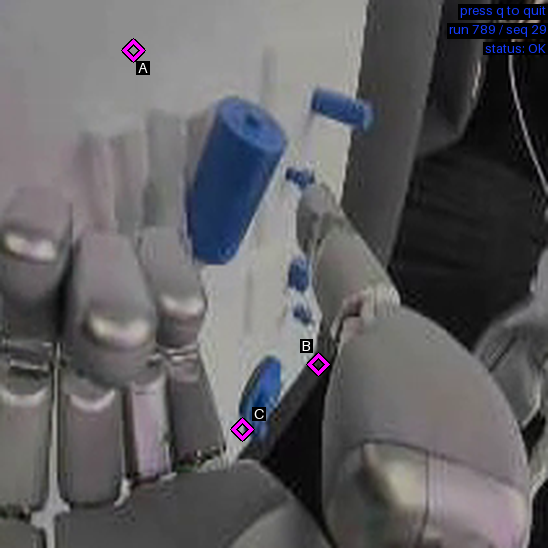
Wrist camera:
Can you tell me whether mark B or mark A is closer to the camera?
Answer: mark A
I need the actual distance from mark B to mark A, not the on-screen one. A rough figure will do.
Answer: 51 cm
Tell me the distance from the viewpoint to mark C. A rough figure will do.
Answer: 37 cm
